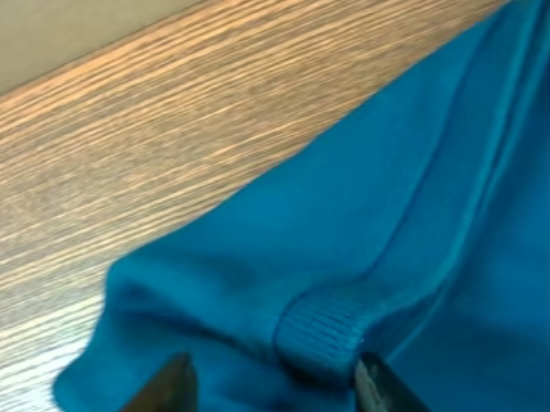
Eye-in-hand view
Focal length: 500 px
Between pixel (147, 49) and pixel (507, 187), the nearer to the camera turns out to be pixel (507, 187).
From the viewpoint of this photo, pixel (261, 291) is 5.2 inches away.
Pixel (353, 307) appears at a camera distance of 4.9 inches.
